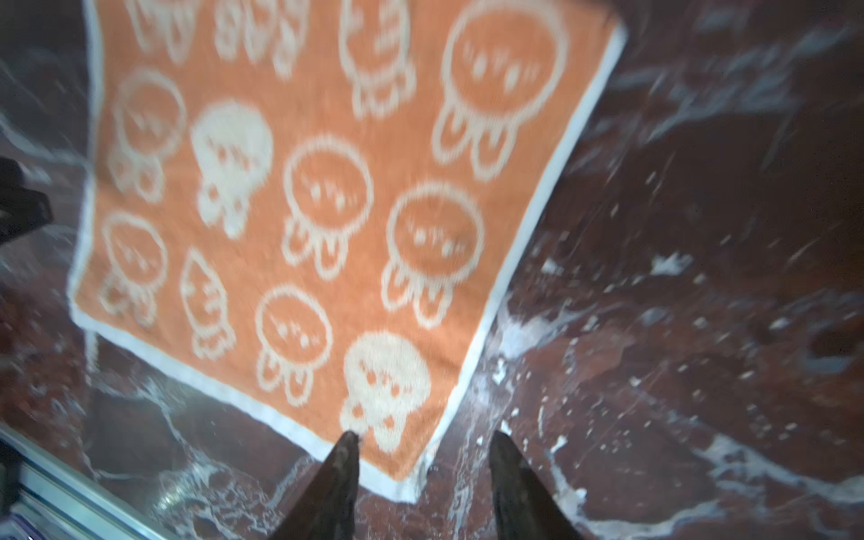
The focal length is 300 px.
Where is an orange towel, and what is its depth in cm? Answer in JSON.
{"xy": [331, 150], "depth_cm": 15.5}
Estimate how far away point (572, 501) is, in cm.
16.6
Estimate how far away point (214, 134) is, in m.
0.169
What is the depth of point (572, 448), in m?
0.161
